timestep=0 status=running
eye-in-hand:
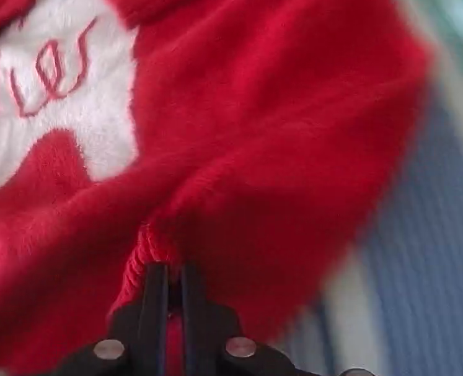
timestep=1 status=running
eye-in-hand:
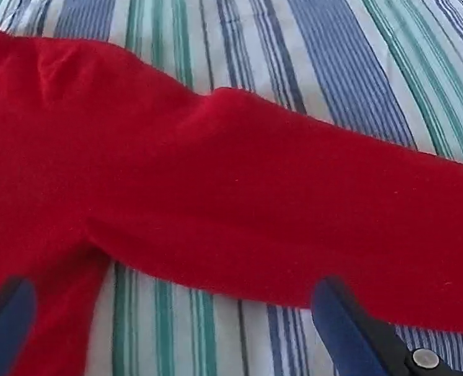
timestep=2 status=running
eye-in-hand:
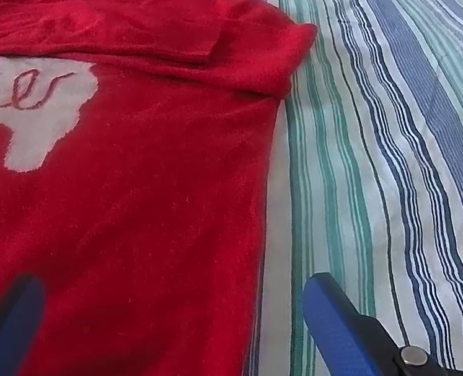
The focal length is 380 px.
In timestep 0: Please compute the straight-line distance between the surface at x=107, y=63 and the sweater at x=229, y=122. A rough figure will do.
Between the surface at x=107, y=63 and the sweater at x=229, y=122, the distance is 0.08 meters.
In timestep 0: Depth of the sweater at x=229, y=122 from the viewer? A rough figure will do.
The sweater at x=229, y=122 lies at roughly 0.14 meters from the camera.
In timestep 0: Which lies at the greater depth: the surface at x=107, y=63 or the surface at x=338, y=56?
Between the surface at x=107, y=63 and the surface at x=338, y=56, the more distant from the lens is the surface at x=107, y=63.
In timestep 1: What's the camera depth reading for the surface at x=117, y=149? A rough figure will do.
In camera coordinates, the surface at x=117, y=149 has a depth of 0.22 meters.
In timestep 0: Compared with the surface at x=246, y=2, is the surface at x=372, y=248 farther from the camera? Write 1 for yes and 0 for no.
0
